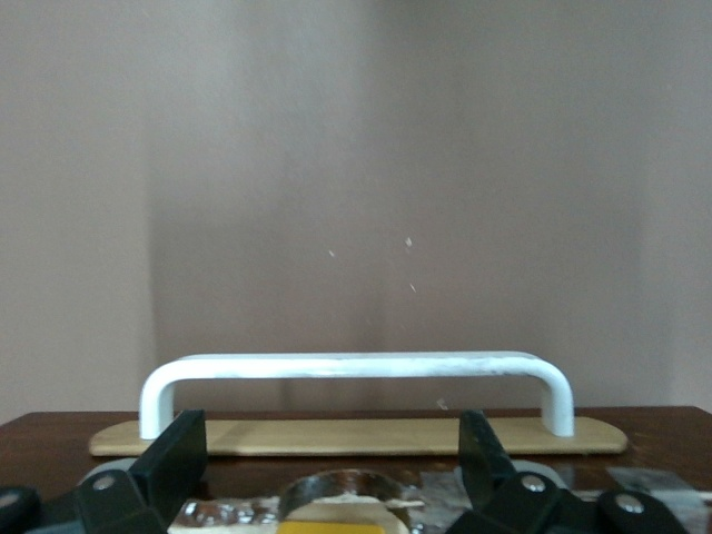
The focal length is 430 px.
The white loop handle is located 3cm from the end effector's fingertips.
